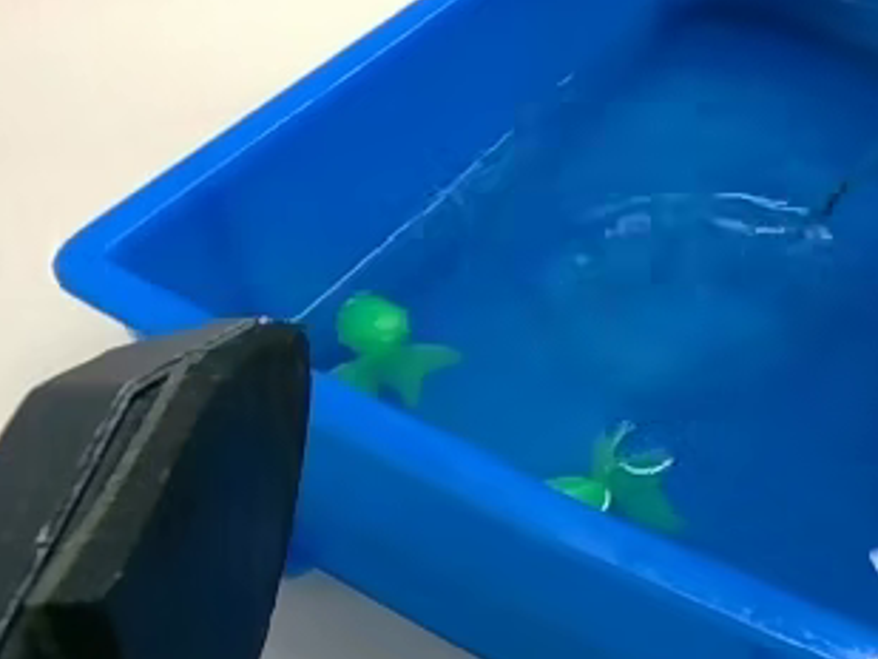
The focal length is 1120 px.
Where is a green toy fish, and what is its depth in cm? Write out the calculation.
Pixel: (373, 328)
Opposite edges: (335, 325), (434, 374)
Span in pixels = √((434 - 335)² + (374 - 325)²) = 110 px
Physical span ≈ 2.7 cm
Depth = focal length × physical span / span in pixels = 1120 × 2.7 / 110 = 27.5 cm
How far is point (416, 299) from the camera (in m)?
0.29
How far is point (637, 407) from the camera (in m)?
0.26
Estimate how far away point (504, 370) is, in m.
0.27
